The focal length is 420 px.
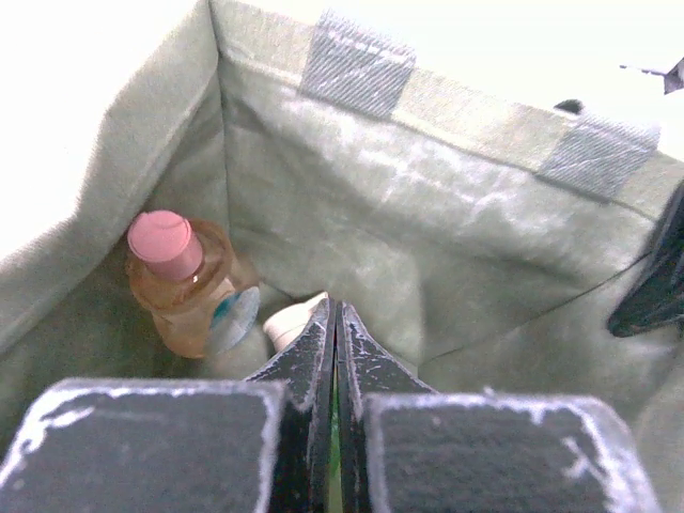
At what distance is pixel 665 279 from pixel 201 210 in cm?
25.7

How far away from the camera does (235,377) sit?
37.8 centimetres

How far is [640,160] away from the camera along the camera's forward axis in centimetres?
17.7

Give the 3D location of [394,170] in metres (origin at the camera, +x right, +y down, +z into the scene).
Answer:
(0.026, -0.044, 0.205)

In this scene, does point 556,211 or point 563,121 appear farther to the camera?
point 556,211

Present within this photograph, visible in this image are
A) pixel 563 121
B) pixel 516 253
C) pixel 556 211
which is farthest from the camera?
pixel 516 253

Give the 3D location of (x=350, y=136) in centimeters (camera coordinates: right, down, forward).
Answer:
(0.4, -5.8, 19.6)

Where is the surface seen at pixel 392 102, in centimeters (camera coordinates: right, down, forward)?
(2.2, -6.7, 17.8)

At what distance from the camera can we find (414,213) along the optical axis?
0.741 ft

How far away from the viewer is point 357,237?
290 millimetres

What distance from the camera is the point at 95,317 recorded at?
0.230 meters

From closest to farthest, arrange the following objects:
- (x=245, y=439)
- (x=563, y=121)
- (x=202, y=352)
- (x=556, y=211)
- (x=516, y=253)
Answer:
(x=245, y=439) < (x=563, y=121) < (x=556, y=211) < (x=516, y=253) < (x=202, y=352)

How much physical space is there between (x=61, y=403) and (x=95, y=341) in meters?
0.237

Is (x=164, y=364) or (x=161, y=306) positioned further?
(x=164, y=364)

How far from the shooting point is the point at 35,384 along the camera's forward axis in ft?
0.642

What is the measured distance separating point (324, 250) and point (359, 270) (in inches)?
1.24

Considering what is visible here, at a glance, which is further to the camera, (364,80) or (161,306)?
(161,306)

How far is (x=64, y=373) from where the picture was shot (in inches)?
8.52

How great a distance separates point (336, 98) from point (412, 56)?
3.7cm

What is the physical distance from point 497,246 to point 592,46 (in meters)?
0.513

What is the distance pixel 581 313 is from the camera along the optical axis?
0.792ft

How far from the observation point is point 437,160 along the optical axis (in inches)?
7.69

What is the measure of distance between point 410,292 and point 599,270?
5.10 inches
